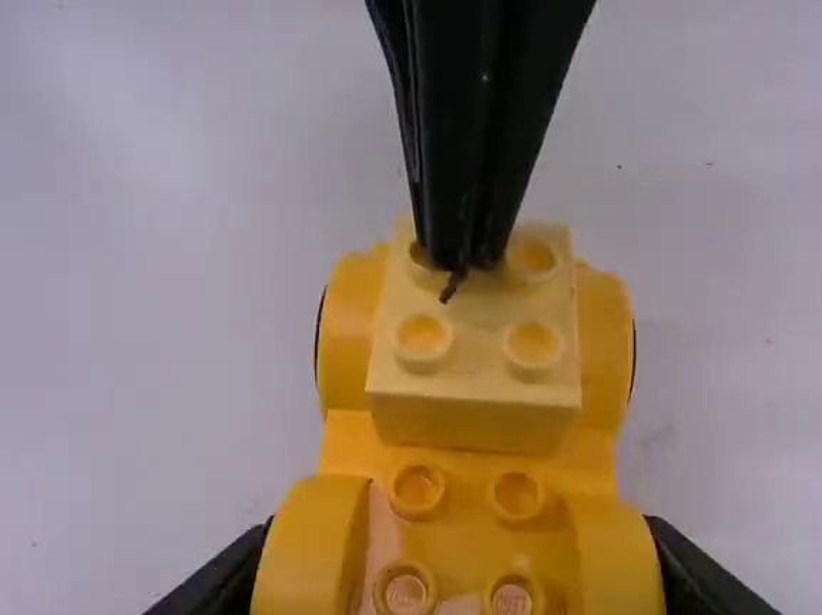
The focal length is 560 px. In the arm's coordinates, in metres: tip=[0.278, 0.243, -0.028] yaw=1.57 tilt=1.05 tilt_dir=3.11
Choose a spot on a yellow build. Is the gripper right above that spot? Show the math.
Yellow build: at (348, 343)
Spot straight below the gripper: (461, 553)
Offset right in the image ≈ -0.020 m
Offset up in the image ≈ 0.029 m
Image right, in the arm's axes = (cos(yaw), sin(yaw)) = (cos(1.57), sin(1.57)) = (0.001, 1.000)
Image up, in the arm's axes = (-sin(yaw), cos(yaw)) = (-1.000, 0.001)
Move = offset right · image right + offset up · image up = -0.020 · (0.001, 1.000) + 0.029 · (-1.000, 0.001) = (-0.029, -0.020) m
Target = tip + move = (0.278, 0.243) + (-0.029, -0.020) = (0.249, 0.223) m
Distance to move = √((-0.029)² + (-0.020)²) = 0.035 m
Lined up (within 0.02 m)? 0.035 ≥ 0.02, so no
